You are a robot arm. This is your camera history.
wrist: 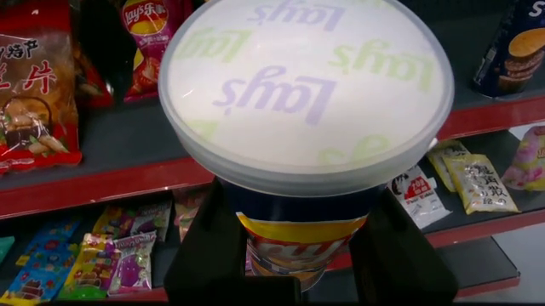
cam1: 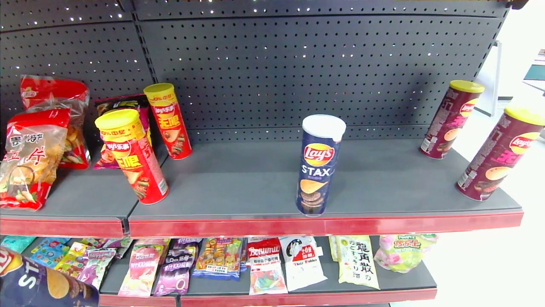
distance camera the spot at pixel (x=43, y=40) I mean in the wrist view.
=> Approx. 41.4 centimeters.
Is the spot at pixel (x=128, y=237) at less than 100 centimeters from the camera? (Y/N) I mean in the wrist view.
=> Y.
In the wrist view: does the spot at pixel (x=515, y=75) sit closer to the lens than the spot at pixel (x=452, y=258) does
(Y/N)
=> Y.
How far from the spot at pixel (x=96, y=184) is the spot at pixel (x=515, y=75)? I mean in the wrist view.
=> Approx. 58.7 centimeters.
